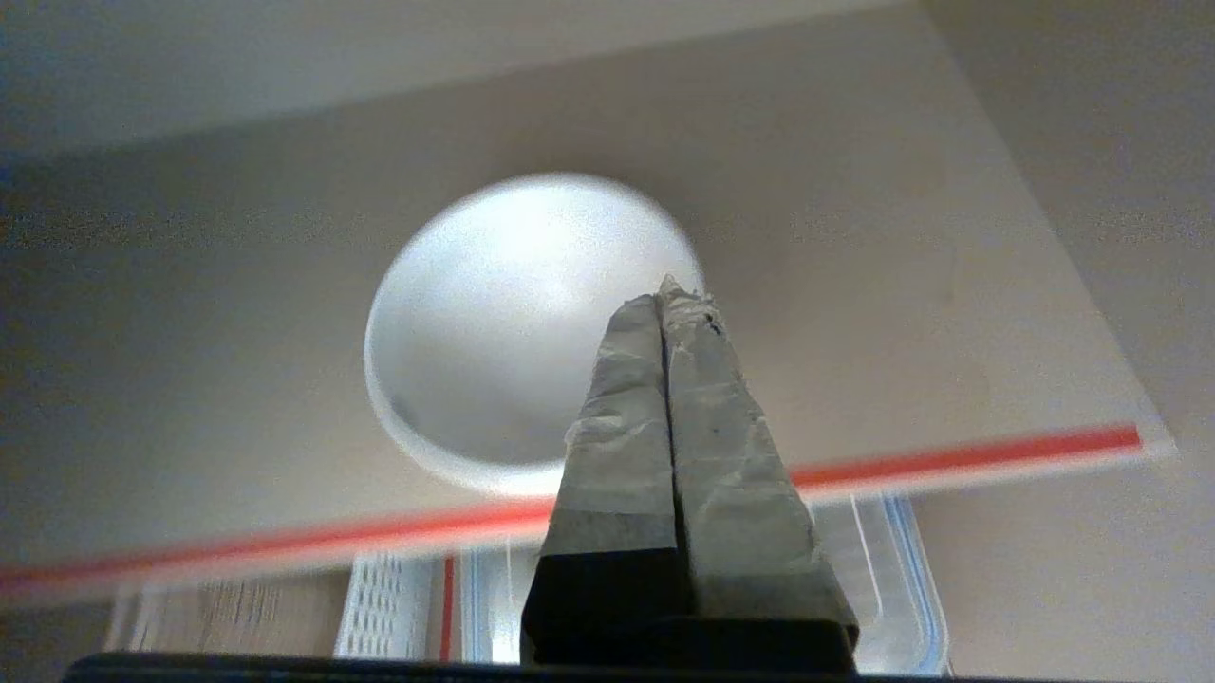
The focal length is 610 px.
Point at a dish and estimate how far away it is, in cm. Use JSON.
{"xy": [502, 313], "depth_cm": 25.9}
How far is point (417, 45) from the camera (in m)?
0.348
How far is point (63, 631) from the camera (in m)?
0.321
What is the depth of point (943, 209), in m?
0.286
